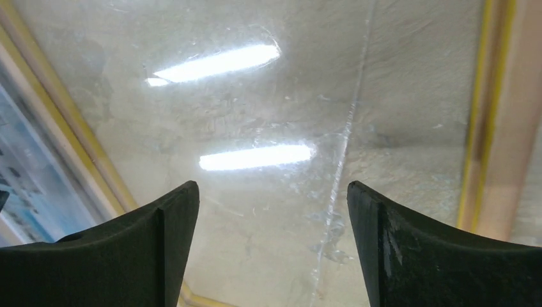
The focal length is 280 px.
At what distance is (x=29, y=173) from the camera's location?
350 millimetres

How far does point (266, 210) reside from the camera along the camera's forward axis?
0.745 ft

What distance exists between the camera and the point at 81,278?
0.192ft

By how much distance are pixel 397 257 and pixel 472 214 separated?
10.7cm

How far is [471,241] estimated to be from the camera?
0.07 meters

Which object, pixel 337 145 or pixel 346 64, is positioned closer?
pixel 346 64

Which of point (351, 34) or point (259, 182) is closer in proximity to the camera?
point (351, 34)

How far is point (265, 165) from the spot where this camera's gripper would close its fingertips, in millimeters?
52

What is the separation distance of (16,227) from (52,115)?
0.39 metres

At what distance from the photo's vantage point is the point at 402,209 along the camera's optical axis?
0.332 ft

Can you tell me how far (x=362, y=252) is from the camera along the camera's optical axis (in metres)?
0.12

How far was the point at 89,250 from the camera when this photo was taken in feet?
0.20

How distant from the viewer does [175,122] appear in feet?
0.69

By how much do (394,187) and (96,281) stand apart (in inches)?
6.22

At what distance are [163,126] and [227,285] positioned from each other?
20.9 cm

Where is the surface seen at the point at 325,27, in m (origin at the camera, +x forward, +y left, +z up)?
(0.136, -0.024, 0.064)

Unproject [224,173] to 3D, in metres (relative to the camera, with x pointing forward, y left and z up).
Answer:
(0.222, 0.042, -0.012)

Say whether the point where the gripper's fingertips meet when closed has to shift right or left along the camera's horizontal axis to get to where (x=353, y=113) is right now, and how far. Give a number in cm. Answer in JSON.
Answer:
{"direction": "right", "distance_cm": 4.5}

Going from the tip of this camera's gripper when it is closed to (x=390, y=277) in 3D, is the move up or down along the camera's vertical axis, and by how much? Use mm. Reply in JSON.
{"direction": "down", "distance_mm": 25}

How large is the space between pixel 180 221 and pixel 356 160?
108 millimetres

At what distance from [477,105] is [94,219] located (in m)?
0.41

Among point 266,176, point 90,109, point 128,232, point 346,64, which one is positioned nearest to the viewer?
point 128,232

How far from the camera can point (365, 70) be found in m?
0.14

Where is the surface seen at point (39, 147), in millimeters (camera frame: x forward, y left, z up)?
(305, 263, 12)

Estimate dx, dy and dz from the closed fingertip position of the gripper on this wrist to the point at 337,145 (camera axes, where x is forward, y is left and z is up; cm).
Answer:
(2.0, -3.9, 2.3)

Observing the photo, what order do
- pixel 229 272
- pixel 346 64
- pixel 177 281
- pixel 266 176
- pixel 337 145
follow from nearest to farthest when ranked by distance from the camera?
1. pixel 177 281
2. pixel 346 64
3. pixel 337 145
4. pixel 266 176
5. pixel 229 272
